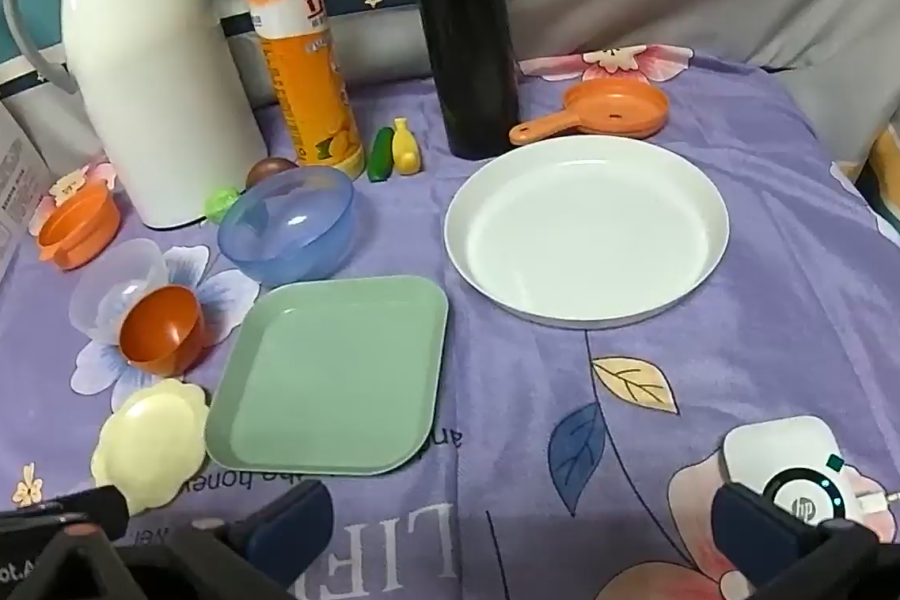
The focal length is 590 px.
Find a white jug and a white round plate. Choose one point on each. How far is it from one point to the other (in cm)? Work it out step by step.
White jug: at (152, 70), depth ≈ 35.6 cm
White round plate: at (570, 230), depth ≈ 39.4 cm
Gap in the image plane ≈ 34.9 cm
Depth gap = 39.4 − 35.6 = 3.8 cm
Straight-line distance = √(gap in the image plane² + depth gap²) = √(34.9² + 3.8²) = 35.1 cm
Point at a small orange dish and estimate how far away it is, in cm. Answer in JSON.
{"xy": [161, 331], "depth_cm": 35.3}
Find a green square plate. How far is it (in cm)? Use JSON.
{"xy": [332, 370], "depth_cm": 33.9}
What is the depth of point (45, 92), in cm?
48.5
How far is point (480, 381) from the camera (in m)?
0.325
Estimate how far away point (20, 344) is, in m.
0.387
